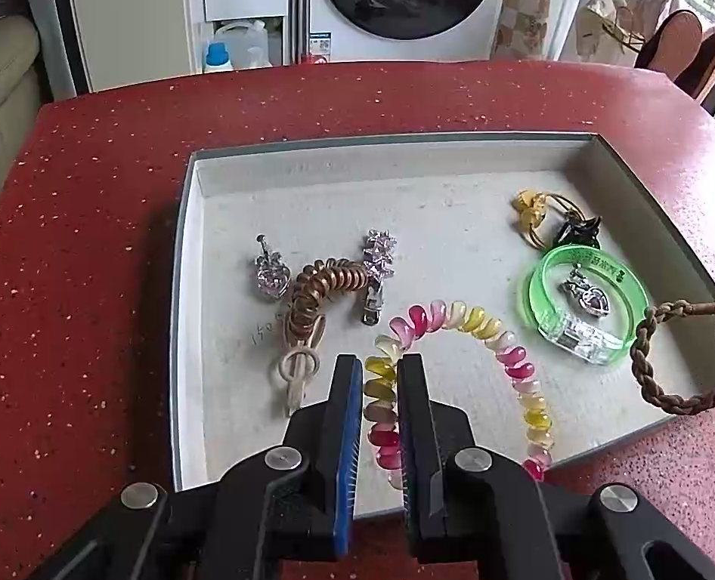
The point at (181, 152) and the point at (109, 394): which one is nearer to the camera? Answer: The point at (109, 394)
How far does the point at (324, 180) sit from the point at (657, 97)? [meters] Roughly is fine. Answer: 0.44 m
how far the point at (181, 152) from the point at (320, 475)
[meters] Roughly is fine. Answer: 0.30 m
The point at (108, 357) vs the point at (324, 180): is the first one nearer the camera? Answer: Yes
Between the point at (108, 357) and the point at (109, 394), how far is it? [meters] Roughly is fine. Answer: 0.02 m
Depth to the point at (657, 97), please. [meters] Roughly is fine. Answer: 0.44 m
